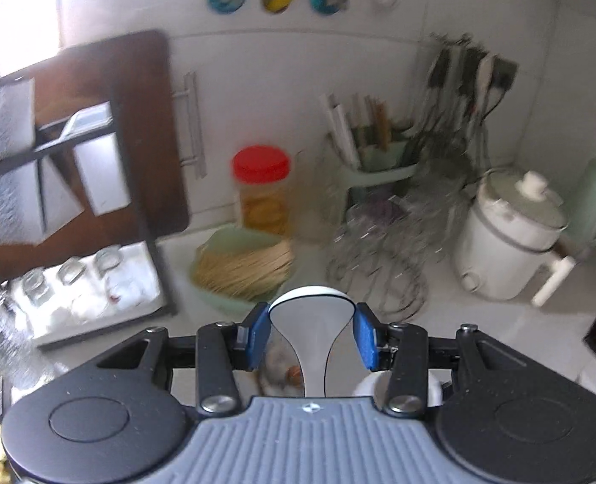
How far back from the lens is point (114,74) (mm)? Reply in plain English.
Approximately 315 mm.
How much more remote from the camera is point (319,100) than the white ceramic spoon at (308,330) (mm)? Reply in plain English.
Around 349 mm, I think.
